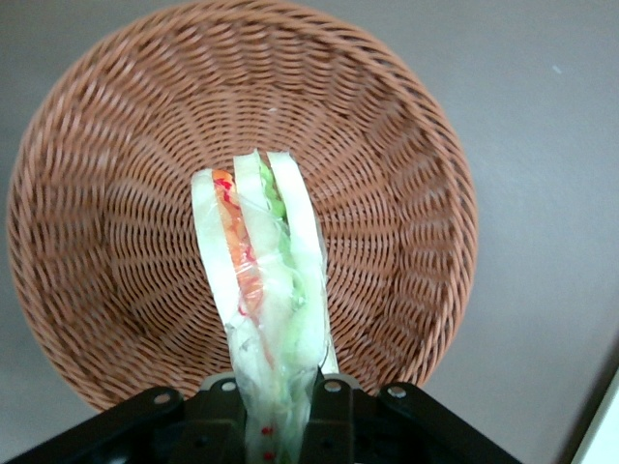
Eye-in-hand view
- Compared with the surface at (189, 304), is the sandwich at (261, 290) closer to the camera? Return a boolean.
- True
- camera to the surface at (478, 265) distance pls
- About 289 mm.
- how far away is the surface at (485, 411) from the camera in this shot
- About 304 mm.
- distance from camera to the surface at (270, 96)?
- About 260 mm.
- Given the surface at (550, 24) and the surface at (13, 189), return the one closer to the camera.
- The surface at (13, 189).
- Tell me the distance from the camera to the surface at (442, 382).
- About 301 mm.
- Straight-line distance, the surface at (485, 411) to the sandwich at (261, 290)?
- About 268 mm.
